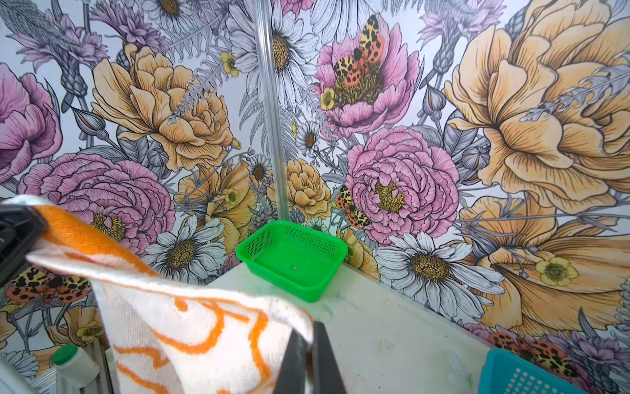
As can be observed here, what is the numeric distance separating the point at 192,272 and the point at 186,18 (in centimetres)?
73.9

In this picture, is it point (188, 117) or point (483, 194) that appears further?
point (188, 117)

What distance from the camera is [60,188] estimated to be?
51.1 cm

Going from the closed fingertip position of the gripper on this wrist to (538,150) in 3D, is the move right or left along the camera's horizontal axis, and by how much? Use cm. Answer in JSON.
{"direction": "right", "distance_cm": 43.3}

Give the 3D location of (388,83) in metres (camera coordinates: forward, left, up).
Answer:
(0.555, -0.202, 0.295)

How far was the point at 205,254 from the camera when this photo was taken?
83.1 cm

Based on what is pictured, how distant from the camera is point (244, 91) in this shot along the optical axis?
765 mm

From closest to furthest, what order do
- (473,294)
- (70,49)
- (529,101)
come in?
1. (529,101)
2. (70,49)
3. (473,294)

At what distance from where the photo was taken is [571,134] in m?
0.380

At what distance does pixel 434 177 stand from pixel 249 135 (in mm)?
631

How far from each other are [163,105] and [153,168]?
167mm

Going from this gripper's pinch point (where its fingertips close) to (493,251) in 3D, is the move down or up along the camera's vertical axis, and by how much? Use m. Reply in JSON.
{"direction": "down", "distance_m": 0.043}

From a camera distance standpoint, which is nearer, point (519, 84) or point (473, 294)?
point (519, 84)

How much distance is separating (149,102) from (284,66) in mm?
430

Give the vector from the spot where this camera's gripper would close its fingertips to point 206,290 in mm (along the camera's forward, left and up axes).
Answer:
(18, 51, 12)

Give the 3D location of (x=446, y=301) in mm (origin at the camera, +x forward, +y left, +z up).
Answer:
(652, -408, -256)

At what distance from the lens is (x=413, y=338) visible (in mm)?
607

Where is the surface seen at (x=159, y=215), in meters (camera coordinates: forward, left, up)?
(0.680, 0.460, -0.019)

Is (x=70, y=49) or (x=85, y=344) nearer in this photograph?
(x=70, y=49)

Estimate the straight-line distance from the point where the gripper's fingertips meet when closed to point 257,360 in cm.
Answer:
2.7

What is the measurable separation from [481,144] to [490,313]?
0.412 meters

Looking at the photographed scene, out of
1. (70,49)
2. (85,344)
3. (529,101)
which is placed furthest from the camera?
(85,344)

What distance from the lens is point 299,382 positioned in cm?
6.3

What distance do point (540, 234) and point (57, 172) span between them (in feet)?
3.469

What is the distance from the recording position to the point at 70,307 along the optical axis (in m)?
0.583

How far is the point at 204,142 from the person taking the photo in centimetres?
71.6

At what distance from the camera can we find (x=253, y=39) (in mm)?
736
